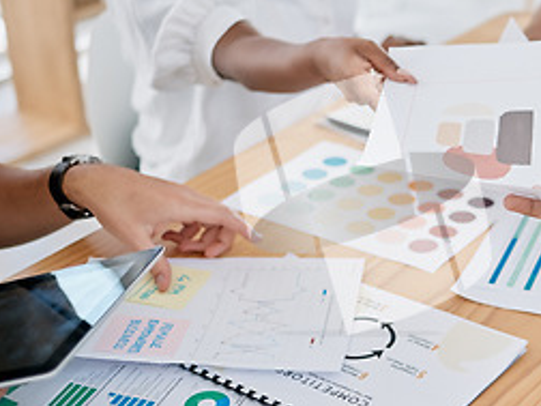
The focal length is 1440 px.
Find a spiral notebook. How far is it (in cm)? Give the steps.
Pixel: (387, 377)
Endpoints: (194, 372), (524, 351)
Span in pixels = sqrt((524 - 194)**2 + (372 - 351)**2) = 331 px
Real span ~ 25.6 cm
Distance from the camera = focal length * real span / span in pixels = 1440 * 25.6 / 331 = 111.4 cm
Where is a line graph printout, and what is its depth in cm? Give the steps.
Pixel: (239, 314)
Endpoints: (95, 331), (357, 299)
Span in pixels = sqrt((357 - 95)**2 + (331 - 299)**2) = 264 px
Real span ~ 21.4 cm
Distance from the camera = focal length * real span / span in pixels = 1440 * 21.4 / 264 = 116.7 cm
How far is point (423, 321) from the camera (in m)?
1.18
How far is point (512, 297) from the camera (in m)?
1.21
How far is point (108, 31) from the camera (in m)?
1.59
